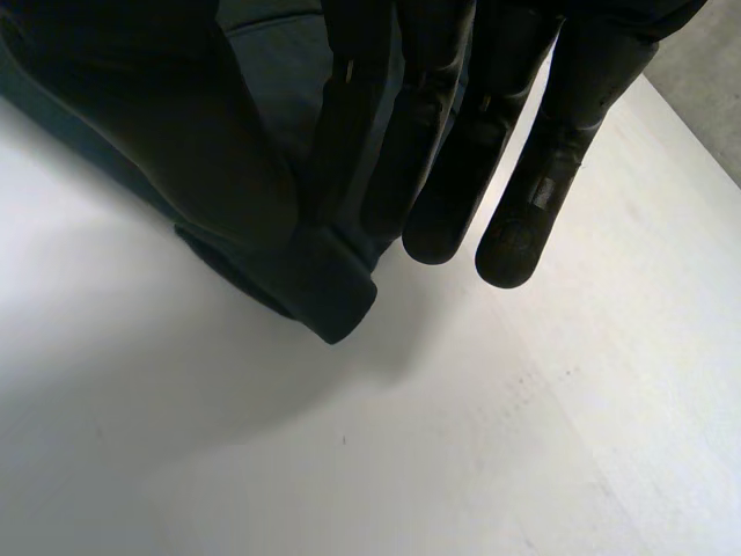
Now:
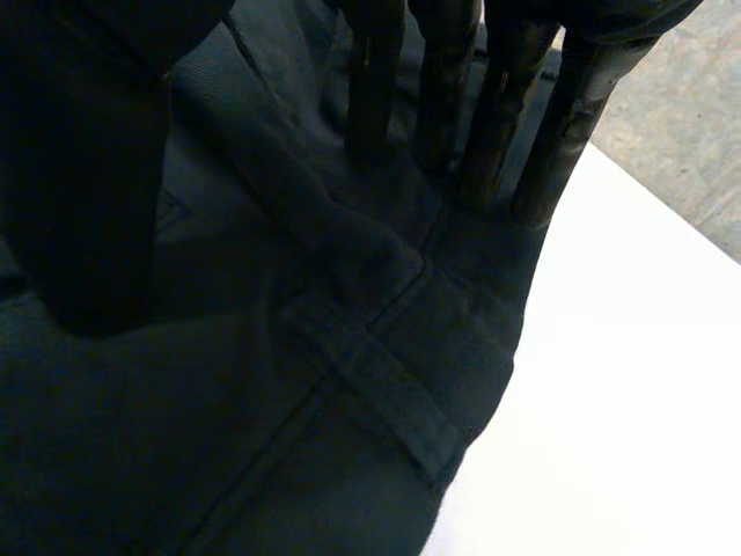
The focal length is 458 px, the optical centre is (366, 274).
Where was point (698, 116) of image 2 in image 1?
out of view
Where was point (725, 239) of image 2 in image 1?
[661, 79]
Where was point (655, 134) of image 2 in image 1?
out of view
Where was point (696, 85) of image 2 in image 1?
out of view
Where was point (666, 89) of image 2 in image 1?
out of view
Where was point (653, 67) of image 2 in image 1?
out of view
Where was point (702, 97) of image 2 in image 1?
out of view
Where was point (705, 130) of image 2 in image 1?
out of view
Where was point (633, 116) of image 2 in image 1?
out of view
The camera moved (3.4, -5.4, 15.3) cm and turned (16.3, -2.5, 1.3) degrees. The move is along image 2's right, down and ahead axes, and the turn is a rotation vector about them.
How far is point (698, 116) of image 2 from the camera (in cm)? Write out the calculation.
In image 1: out of view, so can't triangulate
Depth by eye ~ 48.8 cm
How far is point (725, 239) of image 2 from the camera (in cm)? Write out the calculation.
In image 1: (661, 79)
Lens distortion: small
Without the rotation = (661, 79) rotated by (-16.3, 2.5, -1.3) degrees = (663, 210)
Parallax in x = 663 - 725 = -62 px
Pixels from centre = 663 - 366 = 297 px
Depth = (focal length * move right - pixels from centre * move ahead) / parallax = (458 * 3.4 - 297 * 15.3) / (-62) = (1557.2 - 4544.1) / (-62) = -2986.9 / (-62) = 48.2 cm
